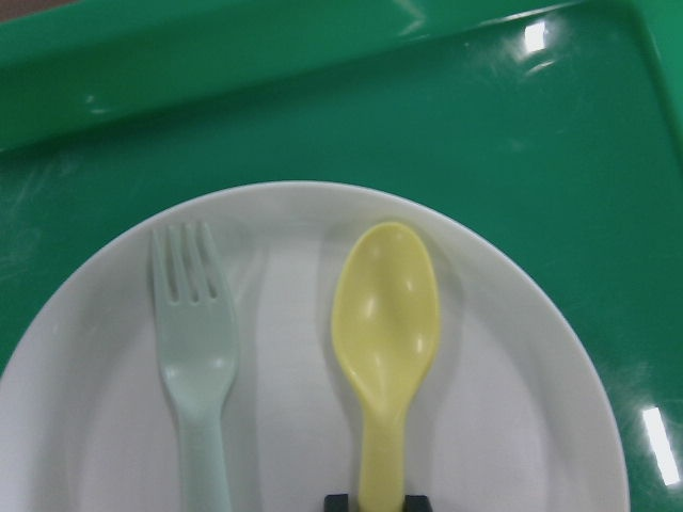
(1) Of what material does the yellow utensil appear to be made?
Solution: The yellow utensil appears to be made of plastic.
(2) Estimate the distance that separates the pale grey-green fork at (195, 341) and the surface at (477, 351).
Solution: I'd say 0.088 m.
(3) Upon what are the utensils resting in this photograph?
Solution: The utensils are resting on a round white plate.
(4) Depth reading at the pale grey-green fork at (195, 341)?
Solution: I'd say 0.154 m.
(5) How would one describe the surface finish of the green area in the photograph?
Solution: The green area has a smooth, glossy finish with bright reflections of light.
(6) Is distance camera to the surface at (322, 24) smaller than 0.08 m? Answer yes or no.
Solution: no
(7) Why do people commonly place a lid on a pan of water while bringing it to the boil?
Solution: A lid retains heat and steam, so the water boils sooner.
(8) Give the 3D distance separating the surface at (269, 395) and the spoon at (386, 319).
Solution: Around 0.044 m.
